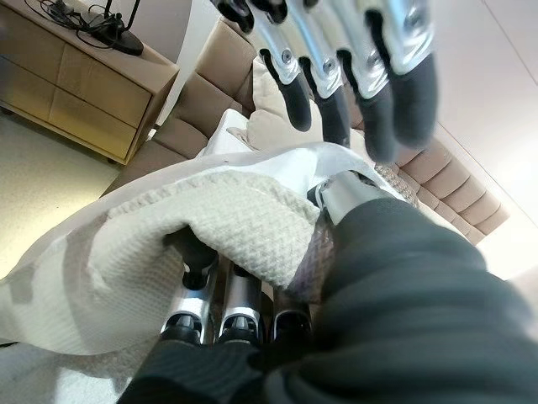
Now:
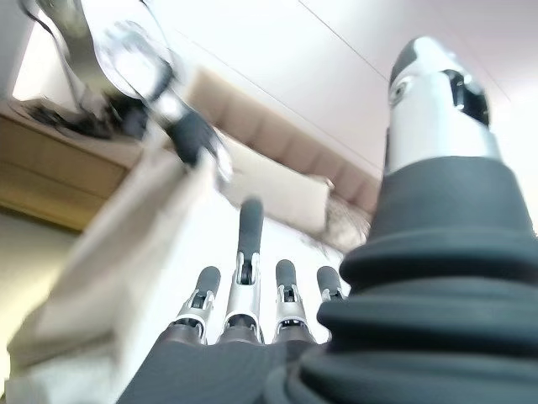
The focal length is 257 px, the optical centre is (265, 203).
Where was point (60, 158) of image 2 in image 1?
[83, 73]
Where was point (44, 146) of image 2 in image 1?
[65, 55]
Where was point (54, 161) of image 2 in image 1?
[76, 75]
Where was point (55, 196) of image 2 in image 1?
[80, 117]
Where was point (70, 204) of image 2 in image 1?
[94, 127]
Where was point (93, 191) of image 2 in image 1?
[118, 116]
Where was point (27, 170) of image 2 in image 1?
[49, 83]
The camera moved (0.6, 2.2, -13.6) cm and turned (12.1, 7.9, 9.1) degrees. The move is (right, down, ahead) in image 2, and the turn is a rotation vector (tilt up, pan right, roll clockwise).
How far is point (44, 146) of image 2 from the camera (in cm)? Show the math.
Same point in image 1: (65, 55)
Lens distortion: small
Corrected for the turn = (65, 55) rotated by (-12.1, -7.9, -9.1) degrees = (4, 143)
Parallax in x = 4 - 44 = -40 px
Pixels from centre = 4 - 265 = -261 px
Depth = (focal length * move right - pixels from centre * move ahead) / parallax = (257 * 0.6 - (-261) * (-13.6)) / (-40) = (154.2 - 3549.6) / (-40) = -3395.4 / (-40) = 84.9 cm
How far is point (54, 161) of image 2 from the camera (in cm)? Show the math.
Same point in image 1: (76, 75)
Lens distortion: small
Corrected for the turn = (76, 75) rotated by (-12.1, -7.9, -9.1) degrees = (16, 161)
Parallax in x = 16 - 54 = -38 px
Pixels from centre = 16 - 265 = -249 px
Depth = (focal length * move right - pixels from centre * move ahead) / parallax = (257 * 0.6 - (-249) * (-13.6)) / (-38) = (154.2 - 3386.4) / (-38) = -3232.2 / (-38) = 85.1 cm
